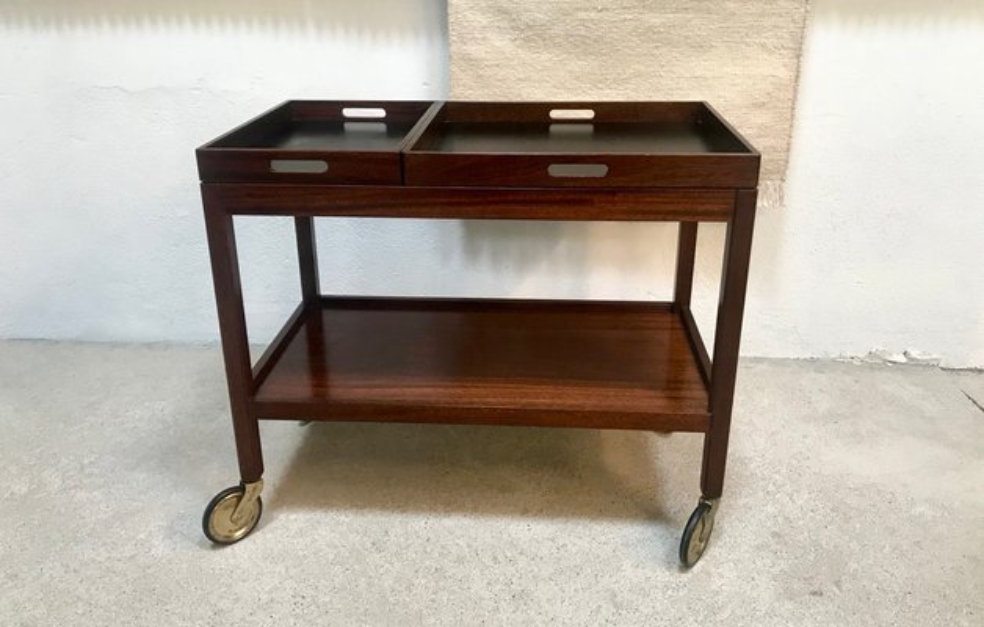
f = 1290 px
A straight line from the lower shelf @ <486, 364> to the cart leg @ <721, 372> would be 0.37 m long.
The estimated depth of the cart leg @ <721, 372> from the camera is 1.72 m.
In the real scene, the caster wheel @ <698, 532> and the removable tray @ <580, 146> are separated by 0.56 m, point to point.
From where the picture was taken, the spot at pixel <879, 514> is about 1.87 m away.
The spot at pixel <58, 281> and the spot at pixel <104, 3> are 0.54 m apart.
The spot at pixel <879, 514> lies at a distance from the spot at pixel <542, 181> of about 0.72 m.
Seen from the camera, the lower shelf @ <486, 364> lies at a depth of 1.91 m.
